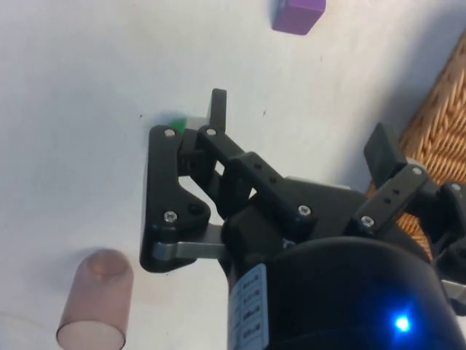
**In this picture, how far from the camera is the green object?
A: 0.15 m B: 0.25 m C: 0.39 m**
C

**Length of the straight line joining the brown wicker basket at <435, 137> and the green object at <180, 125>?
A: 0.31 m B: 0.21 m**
B

